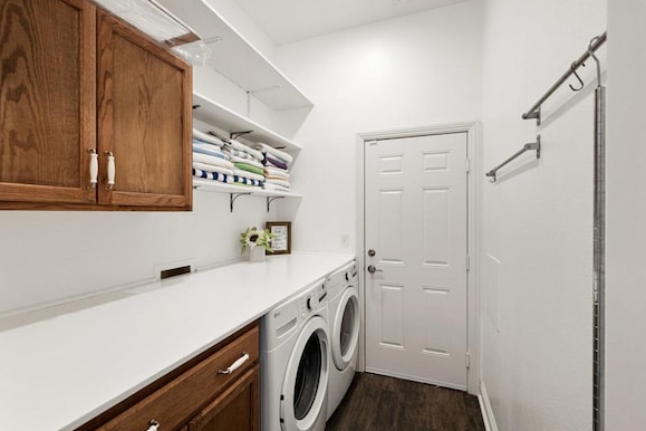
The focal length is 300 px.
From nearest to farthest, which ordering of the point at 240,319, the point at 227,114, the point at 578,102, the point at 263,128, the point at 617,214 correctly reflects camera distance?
the point at 617,214, the point at 578,102, the point at 240,319, the point at 227,114, the point at 263,128

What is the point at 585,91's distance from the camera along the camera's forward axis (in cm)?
76

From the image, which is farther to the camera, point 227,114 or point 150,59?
point 227,114

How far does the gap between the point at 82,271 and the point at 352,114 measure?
7.03 ft

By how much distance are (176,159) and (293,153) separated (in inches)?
59.6

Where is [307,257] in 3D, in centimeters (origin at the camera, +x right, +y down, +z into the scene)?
(-13, 35, 251)

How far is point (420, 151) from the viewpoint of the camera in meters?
2.40

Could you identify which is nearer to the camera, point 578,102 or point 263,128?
point 578,102

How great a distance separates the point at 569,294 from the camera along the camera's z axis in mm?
837

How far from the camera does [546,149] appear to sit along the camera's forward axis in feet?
3.35

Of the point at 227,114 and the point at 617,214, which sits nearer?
the point at 617,214

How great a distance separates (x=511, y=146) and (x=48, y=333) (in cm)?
198

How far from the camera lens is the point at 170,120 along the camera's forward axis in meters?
1.31

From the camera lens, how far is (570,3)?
0.84 meters

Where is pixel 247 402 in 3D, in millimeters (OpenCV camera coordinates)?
(-271, 668, 1076)

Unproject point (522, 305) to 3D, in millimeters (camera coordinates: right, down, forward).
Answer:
(811, 364, 1224)

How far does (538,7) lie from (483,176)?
1283 millimetres

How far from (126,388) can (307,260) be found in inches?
67.5

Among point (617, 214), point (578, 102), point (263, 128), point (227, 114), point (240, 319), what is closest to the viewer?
point (617, 214)

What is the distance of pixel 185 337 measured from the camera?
0.89 metres

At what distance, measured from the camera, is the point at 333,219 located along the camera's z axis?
8.66 ft

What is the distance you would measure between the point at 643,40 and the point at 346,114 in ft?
7.77

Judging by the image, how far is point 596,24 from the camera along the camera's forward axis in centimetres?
71
